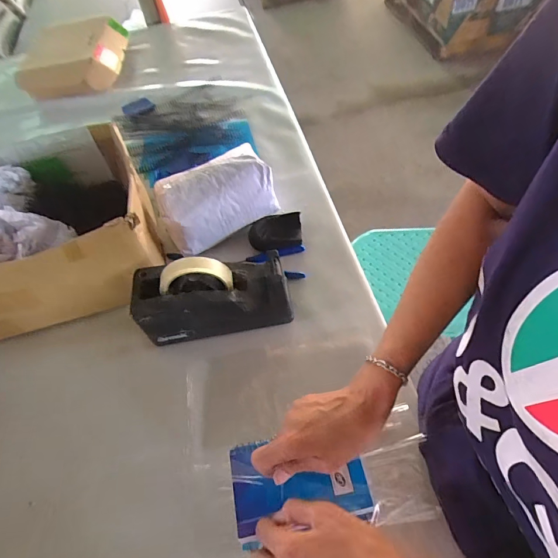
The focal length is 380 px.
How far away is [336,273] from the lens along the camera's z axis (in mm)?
580

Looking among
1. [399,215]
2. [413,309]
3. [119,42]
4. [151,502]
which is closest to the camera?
[413,309]

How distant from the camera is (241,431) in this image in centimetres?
46.2

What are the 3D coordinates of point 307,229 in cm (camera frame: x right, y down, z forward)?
(4.7, -8.0, 61.7)

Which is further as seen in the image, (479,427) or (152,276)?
(152,276)

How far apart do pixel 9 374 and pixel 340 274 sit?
1.604 ft

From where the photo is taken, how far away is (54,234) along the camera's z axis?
519 mm

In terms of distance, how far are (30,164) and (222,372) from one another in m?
0.44

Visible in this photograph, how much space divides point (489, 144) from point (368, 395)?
231 mm

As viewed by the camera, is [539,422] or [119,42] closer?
[539,422]

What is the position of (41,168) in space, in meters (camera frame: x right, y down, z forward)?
(-0.373, -0.174, 0.601)

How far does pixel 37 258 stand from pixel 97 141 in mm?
243

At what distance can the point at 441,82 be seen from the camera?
6.518ft

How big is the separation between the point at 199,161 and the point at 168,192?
212mm

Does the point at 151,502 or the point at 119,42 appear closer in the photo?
the point at 151,502

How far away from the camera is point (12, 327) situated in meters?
0.54

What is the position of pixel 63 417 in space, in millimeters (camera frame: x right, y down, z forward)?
(-276, 178, 490)

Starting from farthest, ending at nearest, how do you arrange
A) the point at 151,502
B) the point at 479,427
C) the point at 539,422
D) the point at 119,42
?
the point at 119,42 > the point at 151,502 > the point at 479,427 > the point at 539,422

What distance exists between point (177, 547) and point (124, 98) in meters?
0.92

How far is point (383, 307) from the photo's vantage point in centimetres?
82.0

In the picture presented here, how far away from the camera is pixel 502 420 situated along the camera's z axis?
0.26 meters

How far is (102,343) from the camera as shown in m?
0.55

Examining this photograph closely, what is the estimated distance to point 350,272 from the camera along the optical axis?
0.58 metres
